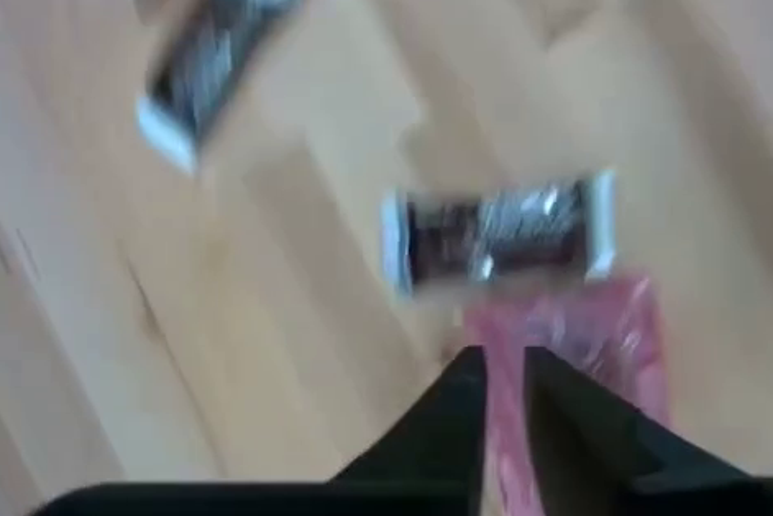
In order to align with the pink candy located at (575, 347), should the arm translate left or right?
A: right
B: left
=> A: right
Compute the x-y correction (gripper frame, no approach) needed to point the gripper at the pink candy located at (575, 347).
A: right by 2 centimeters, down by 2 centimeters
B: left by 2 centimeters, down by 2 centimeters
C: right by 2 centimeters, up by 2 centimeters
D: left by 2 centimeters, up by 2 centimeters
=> A: right by 2 centimeters, down by 2 centimeters
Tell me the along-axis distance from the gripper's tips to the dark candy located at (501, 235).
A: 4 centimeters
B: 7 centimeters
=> B: 7 centimeters
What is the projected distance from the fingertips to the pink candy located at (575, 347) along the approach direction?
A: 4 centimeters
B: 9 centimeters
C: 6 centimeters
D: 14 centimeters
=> C: 6 centimeters
